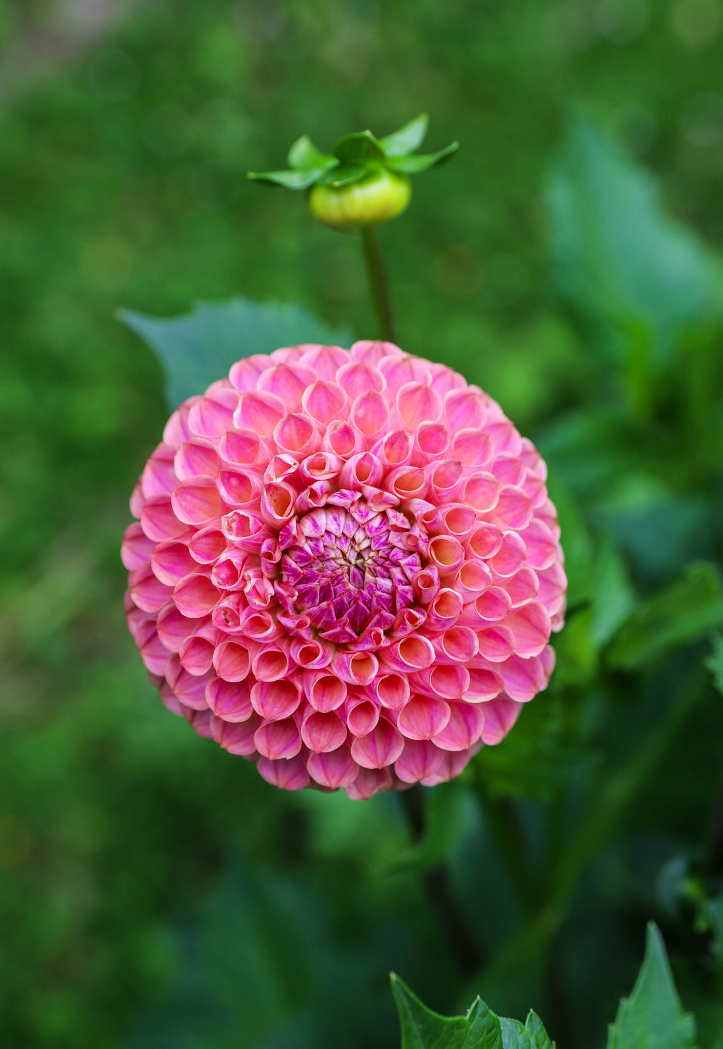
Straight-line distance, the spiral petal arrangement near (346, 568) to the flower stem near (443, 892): 4.6 inches.
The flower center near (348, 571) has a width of 1.1 inches.
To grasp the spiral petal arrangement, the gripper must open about 3.4 inches.
